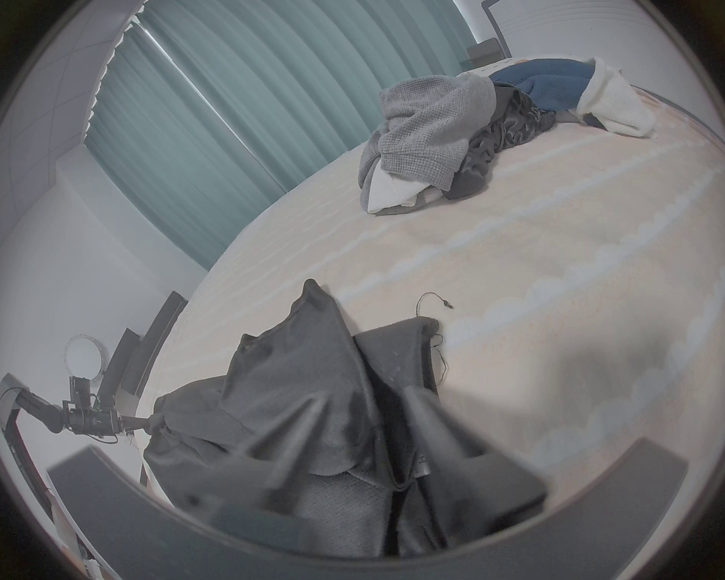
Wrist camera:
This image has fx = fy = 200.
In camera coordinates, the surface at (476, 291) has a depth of 12 cm.
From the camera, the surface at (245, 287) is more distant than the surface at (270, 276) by 6 cm.
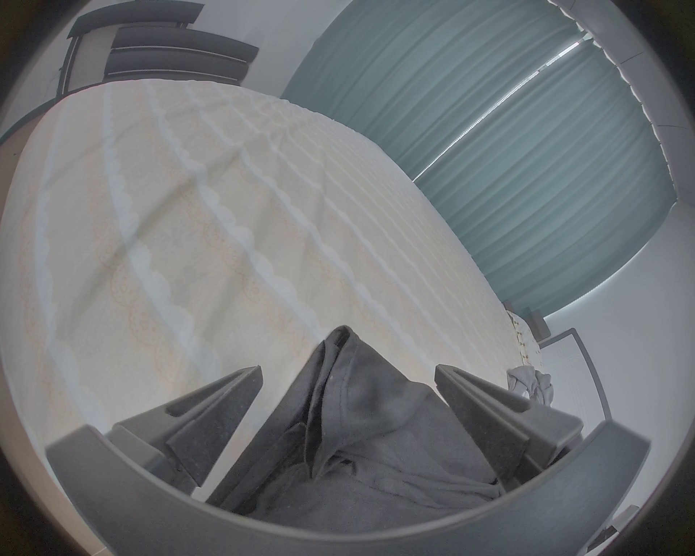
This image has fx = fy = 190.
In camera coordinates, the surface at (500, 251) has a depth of 121 cm.
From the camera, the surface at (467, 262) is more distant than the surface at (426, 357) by 55 cm.
